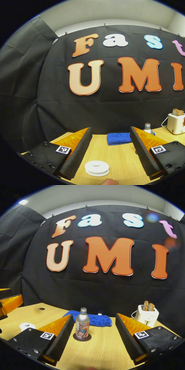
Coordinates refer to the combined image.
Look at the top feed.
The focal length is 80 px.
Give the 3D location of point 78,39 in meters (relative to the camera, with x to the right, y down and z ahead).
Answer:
(-0.190, -0.660, 0.728)

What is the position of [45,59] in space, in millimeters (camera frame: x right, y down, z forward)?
(-539, -403, 741)

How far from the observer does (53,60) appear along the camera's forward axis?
74.8 cm

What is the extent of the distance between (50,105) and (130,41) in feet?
3.320

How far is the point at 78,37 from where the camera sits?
2.429 ft

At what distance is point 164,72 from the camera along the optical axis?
47.1 centimetres

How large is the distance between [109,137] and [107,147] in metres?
0.113

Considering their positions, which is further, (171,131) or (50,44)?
(50,44)

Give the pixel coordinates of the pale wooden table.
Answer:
(119, 159)

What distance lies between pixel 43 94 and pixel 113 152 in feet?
2.516

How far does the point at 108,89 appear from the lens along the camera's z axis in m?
0.618

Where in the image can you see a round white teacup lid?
(96,168)

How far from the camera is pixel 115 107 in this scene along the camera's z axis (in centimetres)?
60.2

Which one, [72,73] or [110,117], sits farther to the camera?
[72,73]

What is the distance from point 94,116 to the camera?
64.0 centimetres

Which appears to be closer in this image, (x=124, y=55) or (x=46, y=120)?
(x=124, y=55)

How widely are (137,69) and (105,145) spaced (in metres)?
0.669

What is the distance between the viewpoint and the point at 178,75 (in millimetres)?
411

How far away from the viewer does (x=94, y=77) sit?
0.650m
